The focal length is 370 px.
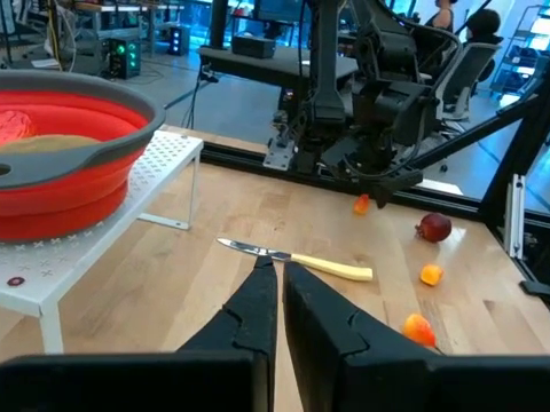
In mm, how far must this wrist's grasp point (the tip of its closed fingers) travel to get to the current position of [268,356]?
51

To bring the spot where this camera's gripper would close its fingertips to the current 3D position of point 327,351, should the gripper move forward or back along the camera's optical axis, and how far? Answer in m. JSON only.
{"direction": "back", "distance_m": 0.043}

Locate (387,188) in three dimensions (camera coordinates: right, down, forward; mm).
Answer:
(165, -26, 563)

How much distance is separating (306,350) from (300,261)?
17.19 inches

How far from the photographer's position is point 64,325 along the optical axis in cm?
34.8

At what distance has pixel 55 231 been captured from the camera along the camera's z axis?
236 mm

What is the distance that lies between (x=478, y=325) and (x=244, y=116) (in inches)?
140.06

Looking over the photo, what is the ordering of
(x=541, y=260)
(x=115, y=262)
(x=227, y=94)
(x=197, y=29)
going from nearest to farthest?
(x=115, y=262) → (x=541, y=260) → (x=227, y=94) → (x=197, y=29)

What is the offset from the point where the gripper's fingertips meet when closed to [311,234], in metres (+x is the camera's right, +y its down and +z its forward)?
(0.055, 0.024, 0.479)

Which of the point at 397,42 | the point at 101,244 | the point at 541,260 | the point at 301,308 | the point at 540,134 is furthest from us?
the point at 541,260

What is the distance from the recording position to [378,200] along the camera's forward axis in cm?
65.2

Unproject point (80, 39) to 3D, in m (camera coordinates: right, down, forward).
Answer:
(-2.446, -2.102, 4.459)

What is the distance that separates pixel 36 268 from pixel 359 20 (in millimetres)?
546

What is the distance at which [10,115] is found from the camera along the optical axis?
28.3 cm

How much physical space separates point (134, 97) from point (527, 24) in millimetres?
5007

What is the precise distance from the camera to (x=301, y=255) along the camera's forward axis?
52.1cm

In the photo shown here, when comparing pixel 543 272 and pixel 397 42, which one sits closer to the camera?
pixel 397 42

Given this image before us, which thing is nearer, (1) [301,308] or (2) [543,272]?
(1) [301,308]

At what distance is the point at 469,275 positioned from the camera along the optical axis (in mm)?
571

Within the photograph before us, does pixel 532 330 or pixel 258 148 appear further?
pixel 258 148

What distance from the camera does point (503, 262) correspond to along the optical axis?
0.622m

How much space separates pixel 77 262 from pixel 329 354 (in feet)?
0.721

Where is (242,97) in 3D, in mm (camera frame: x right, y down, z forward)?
(-395, -1281, 4384)

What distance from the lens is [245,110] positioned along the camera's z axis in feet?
13.105

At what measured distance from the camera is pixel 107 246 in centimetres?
26.7

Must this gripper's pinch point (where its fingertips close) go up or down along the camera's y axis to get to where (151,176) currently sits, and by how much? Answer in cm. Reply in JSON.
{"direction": "up", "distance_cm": 4.9}

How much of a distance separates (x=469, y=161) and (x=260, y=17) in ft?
11.626
